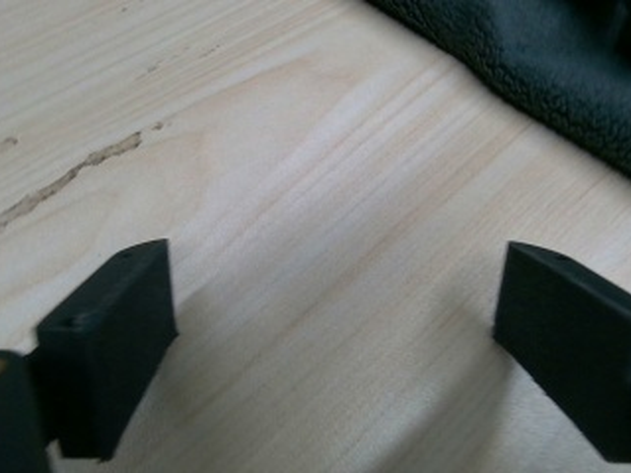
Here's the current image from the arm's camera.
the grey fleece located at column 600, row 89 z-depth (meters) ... 0.132
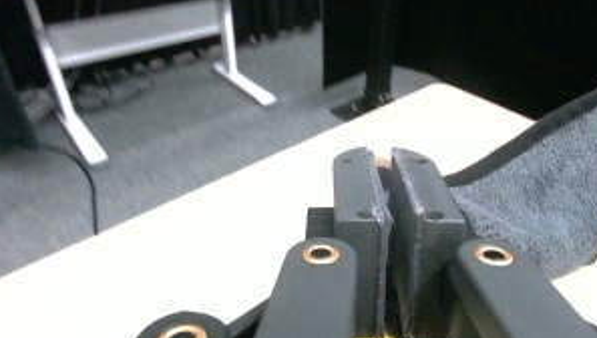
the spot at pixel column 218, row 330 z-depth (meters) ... 0.059
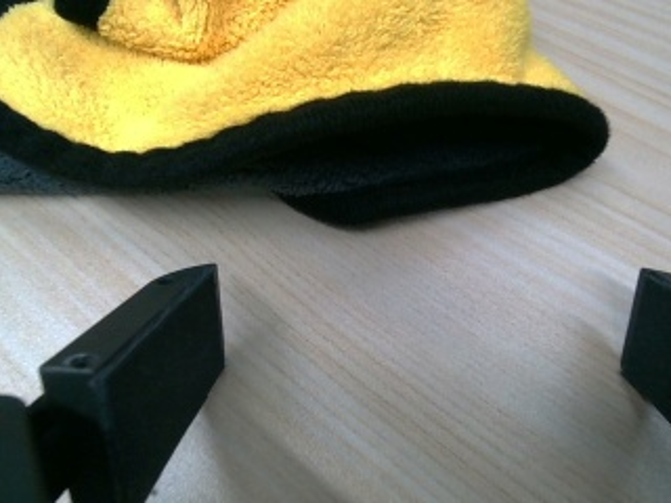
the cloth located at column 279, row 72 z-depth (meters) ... 0.107
